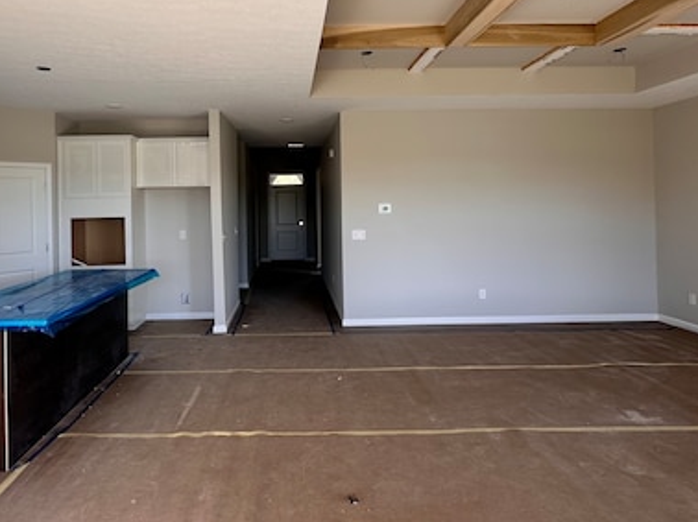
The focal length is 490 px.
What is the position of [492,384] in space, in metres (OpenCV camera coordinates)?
(1.09, 0.94, 4.16)

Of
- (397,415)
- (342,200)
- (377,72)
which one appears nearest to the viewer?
(397,415)

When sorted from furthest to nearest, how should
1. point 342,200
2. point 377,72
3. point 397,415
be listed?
point 342,200 → point 377,72 → point 397,415

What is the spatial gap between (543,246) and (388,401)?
3.31m

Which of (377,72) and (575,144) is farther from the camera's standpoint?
(575,144)

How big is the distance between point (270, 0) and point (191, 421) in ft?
8.86

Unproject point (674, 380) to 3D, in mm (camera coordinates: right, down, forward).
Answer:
(2542, 903, 4351)

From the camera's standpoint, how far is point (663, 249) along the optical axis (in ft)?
20.2

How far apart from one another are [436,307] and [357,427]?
2945 mm

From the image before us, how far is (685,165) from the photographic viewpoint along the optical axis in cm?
568

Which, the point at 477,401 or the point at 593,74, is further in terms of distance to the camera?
the point at 593,74

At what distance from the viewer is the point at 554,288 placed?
622 cm

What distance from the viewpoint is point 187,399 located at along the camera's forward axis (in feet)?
12.1

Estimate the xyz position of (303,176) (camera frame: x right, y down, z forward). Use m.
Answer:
(-1.24, -2.27, 12.42)

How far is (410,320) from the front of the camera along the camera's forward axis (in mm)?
6061

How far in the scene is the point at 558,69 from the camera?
5018 mm

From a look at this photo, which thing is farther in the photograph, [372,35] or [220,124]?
[220,124]

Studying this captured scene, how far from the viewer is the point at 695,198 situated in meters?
5.62

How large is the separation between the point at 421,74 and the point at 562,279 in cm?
306

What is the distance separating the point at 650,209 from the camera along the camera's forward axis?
244 inches

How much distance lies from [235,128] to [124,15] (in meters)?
4.21

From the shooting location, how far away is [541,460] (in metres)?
3.03

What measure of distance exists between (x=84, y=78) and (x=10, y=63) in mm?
565
